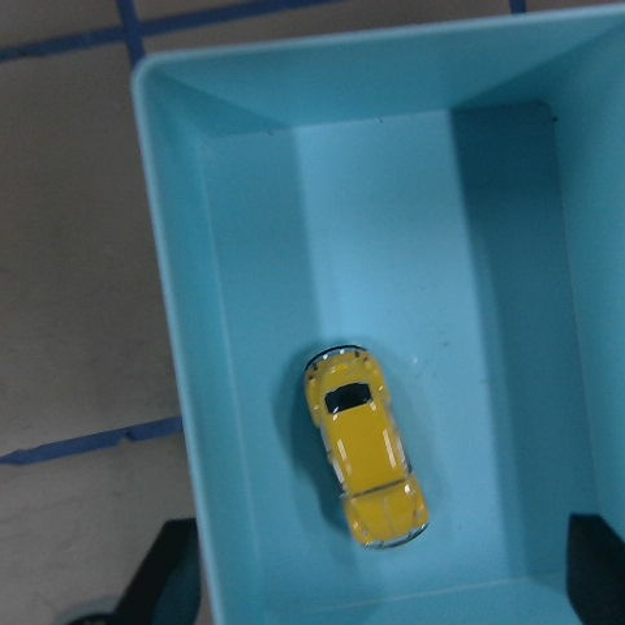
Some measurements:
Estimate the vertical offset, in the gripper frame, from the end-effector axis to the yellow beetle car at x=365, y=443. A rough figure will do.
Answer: Shift 3 cm down.
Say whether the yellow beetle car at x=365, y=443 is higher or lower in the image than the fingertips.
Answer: The yellow beetle car at x=365, y=443 is higher in the image.
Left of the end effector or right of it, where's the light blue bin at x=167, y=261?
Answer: Easy: left.
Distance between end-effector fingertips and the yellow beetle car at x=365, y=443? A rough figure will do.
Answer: Roughly 18 cm.
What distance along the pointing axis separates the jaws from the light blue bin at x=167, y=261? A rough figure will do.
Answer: 12 cm or so.
